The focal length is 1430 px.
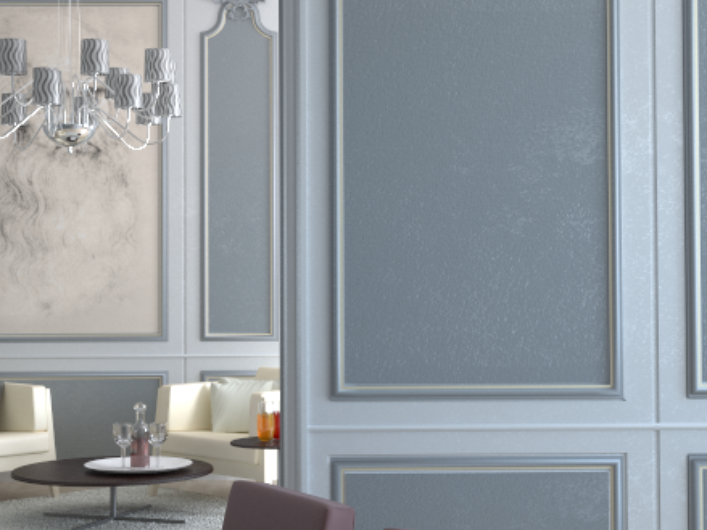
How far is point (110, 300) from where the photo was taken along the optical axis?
763 centimetres

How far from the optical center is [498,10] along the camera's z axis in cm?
401

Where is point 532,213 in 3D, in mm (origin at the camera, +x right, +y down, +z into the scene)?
(503, -145, 4005)

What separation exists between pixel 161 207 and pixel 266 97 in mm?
810

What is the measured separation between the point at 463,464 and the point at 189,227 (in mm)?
3910

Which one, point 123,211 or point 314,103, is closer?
point 314,103

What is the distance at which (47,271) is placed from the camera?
7.64 metres

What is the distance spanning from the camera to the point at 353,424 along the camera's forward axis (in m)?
4.00

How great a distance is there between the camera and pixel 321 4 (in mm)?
4006

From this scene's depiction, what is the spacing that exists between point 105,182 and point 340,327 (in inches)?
154

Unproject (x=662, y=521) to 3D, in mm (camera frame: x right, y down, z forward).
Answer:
(866, 716, 4001)

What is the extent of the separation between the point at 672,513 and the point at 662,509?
29 mm

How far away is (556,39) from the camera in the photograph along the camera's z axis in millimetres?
4012

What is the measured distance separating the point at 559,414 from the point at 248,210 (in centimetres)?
388

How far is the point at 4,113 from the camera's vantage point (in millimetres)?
6545

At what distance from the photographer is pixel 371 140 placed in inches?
158

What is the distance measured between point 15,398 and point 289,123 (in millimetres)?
3545

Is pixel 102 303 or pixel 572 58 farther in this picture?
pixel 102 303

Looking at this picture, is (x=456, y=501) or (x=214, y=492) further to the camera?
(x=214, y=492)

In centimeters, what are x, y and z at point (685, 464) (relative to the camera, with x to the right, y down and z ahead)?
(93, 56, 400)

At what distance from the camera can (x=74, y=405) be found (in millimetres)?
7631
